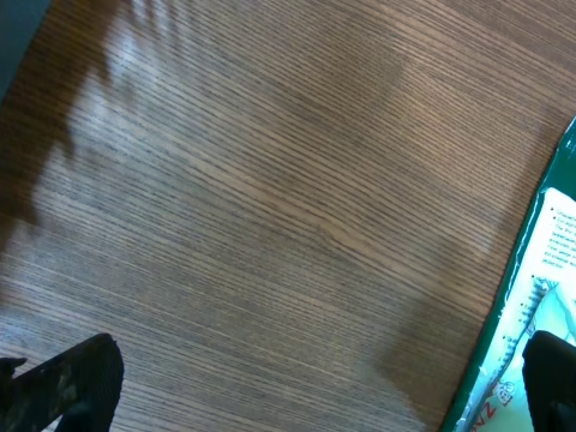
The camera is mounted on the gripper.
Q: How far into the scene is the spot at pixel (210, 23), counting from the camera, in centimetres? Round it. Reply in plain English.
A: Around 18 cm.
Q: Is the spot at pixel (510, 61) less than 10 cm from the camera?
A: no
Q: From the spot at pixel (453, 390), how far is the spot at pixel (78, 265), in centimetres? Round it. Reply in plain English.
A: Around 20 cm, point to point.
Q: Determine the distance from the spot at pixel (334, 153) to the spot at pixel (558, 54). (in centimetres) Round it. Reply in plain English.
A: Roughly 13 cm in a straight line.
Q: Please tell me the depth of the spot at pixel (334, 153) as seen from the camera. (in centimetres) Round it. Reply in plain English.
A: Close to 19 cm.
